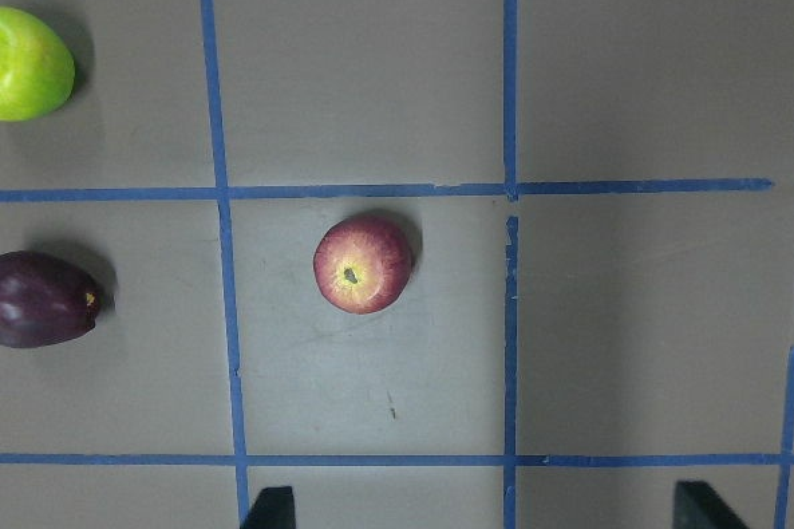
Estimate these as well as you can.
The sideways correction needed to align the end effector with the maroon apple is 7 cm to the left.
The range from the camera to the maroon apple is 46 cm.
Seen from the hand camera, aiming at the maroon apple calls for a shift up.
